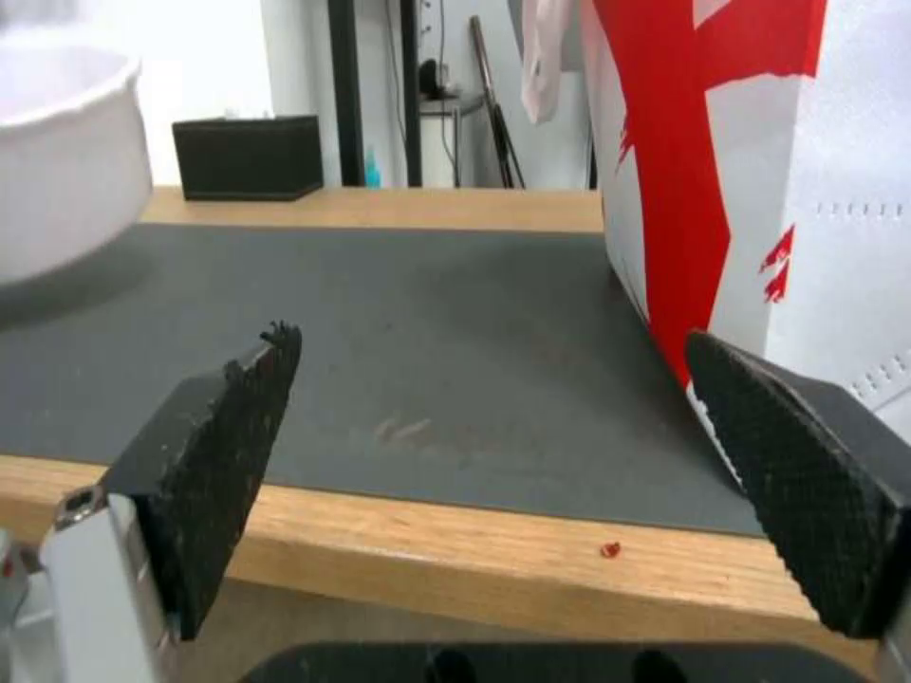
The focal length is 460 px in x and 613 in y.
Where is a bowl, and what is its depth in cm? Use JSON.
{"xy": [67, 161], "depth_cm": 35.7}
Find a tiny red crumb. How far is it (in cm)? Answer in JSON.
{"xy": [611, 549], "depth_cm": 20.4}
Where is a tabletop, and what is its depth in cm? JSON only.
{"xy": [455, 540], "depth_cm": 20.8}
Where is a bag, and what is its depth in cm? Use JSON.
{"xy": [760, 171], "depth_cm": 18.7}
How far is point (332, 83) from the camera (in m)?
1.055
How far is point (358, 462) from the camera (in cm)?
24.3
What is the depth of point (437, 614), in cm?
21.1
